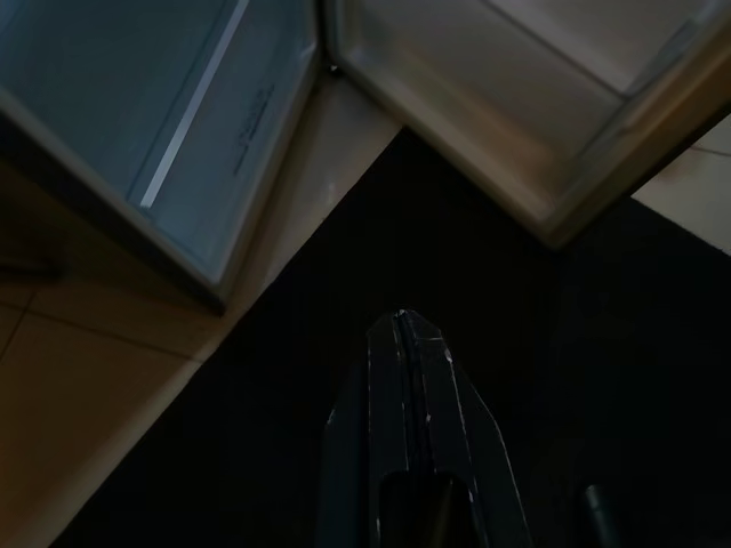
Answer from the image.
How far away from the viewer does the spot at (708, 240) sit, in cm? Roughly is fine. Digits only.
81
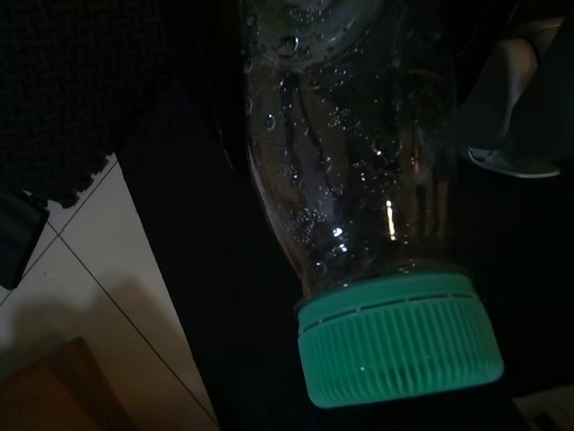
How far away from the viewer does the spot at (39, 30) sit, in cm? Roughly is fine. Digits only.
56
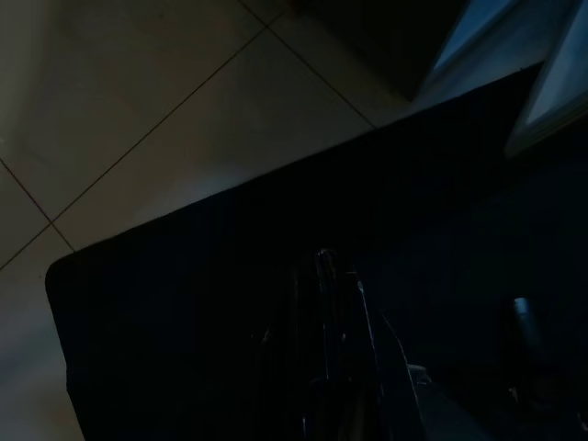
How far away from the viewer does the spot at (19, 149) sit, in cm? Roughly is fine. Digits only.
81
